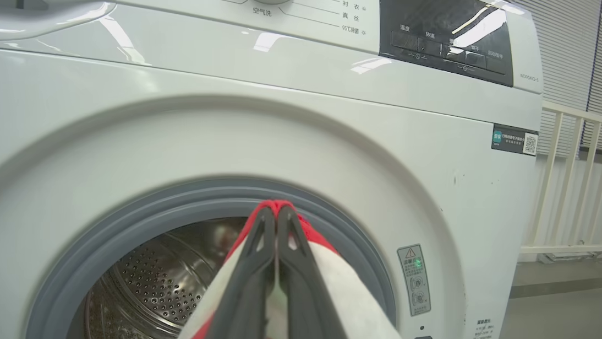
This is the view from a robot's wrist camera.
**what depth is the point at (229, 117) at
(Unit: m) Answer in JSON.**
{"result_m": 0.202}

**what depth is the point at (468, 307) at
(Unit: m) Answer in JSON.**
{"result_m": 0.272}

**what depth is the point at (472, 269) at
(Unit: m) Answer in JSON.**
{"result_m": 0.264}

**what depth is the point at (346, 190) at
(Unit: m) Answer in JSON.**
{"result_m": 0.234}

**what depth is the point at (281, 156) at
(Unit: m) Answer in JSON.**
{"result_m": 0.216}

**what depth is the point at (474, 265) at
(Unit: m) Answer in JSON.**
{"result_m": 0.263}

